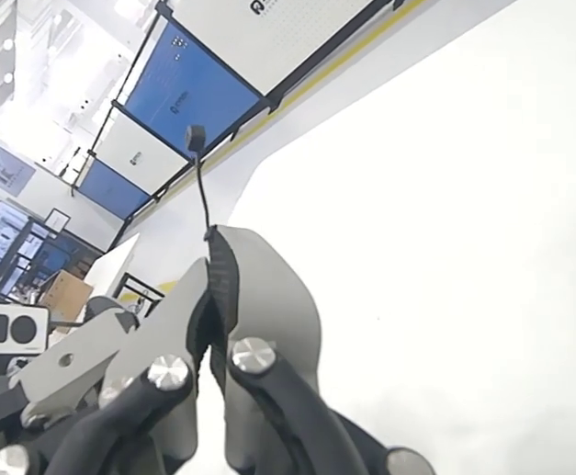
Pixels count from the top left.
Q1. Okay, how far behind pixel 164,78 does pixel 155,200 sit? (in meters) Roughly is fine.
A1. My estimate is 1.5 m.

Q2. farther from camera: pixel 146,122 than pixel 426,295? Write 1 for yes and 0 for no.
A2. 1

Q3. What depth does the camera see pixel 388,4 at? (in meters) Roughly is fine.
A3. Pixel 388,4 sits about 2.5 m away.

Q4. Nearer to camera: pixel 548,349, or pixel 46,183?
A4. Pixel 548,349 is nearer.

